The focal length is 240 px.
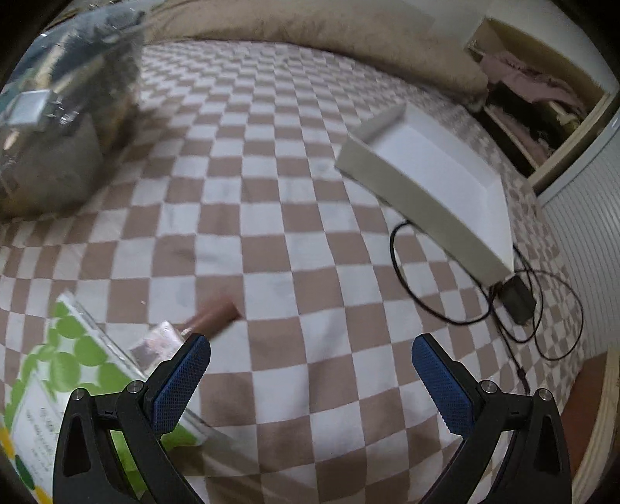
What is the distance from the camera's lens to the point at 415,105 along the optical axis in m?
0.536

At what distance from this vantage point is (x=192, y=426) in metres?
0.115

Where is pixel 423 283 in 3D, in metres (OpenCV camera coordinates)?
(0.119, 0.018, 0.237)

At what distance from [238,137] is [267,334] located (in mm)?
247

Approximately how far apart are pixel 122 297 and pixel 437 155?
54.5cm

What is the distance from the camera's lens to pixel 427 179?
34.4 cm

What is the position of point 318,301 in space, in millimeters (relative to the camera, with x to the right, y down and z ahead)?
(6, 28, 194)

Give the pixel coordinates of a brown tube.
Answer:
(213, 314)

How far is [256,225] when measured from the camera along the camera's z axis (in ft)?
0.702

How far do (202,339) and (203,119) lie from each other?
318 mm

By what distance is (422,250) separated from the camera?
0.261m

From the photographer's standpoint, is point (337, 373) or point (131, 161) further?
point (131, 161)

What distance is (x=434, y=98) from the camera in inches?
25.68

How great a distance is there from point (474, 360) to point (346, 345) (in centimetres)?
16.3

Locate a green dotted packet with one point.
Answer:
(74, 372)

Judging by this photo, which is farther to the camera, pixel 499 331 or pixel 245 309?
pixel 499 331

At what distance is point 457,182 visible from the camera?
37.9 centimetres

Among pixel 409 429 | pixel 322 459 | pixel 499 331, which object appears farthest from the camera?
pixel 499 331

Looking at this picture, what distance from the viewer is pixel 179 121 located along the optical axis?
10.23 inches
